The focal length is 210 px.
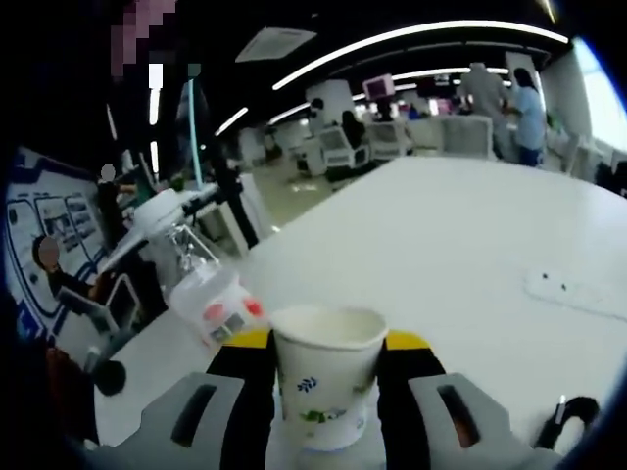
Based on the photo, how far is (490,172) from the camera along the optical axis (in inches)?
16.92

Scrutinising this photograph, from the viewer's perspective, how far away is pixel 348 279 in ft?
0.842

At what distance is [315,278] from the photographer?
276 mm

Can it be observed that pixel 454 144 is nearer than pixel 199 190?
No

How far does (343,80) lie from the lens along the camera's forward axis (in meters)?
4.180

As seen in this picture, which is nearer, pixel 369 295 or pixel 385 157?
pixel 369 295

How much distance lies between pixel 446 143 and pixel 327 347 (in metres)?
1.656

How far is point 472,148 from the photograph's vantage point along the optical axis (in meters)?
1.131

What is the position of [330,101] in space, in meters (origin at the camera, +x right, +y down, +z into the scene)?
(0.190, -3.518, 4.443)

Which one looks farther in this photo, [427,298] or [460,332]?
[427,298]

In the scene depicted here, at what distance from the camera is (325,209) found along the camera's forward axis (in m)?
0.476

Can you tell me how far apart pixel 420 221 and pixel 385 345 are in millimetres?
287

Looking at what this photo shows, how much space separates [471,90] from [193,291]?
8.875 ft

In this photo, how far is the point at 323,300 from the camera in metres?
0.238

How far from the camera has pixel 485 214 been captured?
0.283 m

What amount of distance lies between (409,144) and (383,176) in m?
2.144

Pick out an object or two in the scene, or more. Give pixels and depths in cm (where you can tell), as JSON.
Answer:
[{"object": "clear water bottle", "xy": [201, 289]}, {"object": "socket strip", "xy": [578, 291]}, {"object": "white paper cup", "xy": [326, 372], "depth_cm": 7.1}, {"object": "white table", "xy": [460, 255], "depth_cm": 22.8}]

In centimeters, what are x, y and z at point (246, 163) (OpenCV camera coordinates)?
(-203.3, -202.8, 497.9)
